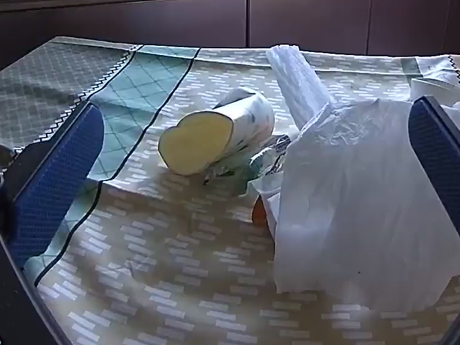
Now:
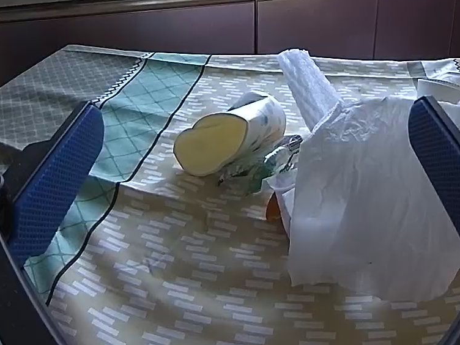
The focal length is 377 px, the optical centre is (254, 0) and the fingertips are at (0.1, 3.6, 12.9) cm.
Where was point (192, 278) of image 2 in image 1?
[175, 283]
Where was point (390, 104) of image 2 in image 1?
[382, 106]
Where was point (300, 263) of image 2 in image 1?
[286, 271]
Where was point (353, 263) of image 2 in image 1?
[341, 272]
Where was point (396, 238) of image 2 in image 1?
[386, 247]
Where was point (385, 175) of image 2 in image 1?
[376, 181]
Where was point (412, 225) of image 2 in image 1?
[403, 235]
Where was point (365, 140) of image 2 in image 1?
[355, 145]
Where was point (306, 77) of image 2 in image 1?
[296, 74]
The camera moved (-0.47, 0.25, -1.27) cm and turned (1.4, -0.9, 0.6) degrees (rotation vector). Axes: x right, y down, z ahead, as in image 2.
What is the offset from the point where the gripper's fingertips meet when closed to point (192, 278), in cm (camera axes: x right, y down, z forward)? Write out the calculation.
Match in image 1: (175, 283)
Lens distortion: too large to triangulate
Depth ≈ 19.4 cm
Right of the camera ≈ -4.0 cm
Down from the camera ≈ 18.1 cm
From the fingertips = (right, down, depth) − fingertips = (-4.0, 18.1, 19.4) − (0.1, 3.6, 12.9) = (-4.1, 14.5, 6.5) cm
If I closed now, would that point be between the fingertips? no
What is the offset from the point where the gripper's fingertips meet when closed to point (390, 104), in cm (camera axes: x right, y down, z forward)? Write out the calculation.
Match in image 1: (382, 106)
Lens distortion: large, but it has little effect on this depth
With the camera's turn undone = (382, 106) rotated by (-1.4, 0.9, -0.6) degrees = (391, 115)
Shift in y = 115 − 104 = 11 px
Pixels from centre = 115 − 0 = 115 px
Depth = (focal length × move down − pixels from centre × move ahead) / shift = (377 × 0.25 − 115 × (-1.27)) / 11 = (94.25 − (-146.05)) / 11 = 240.3 / 11 = 21.8 cm
Right of the camera ≈ 8.5 cm
Down from the camera ≈ 6.5 cm
From the fingertips = (right, down, depth) − fingertips = (8.5, 6.5, 21.8) − (0.1, 3.6, 12.9) = (8.4, 2.9, 8.9) cm
If I closed now, would that point be between the fingertips? no
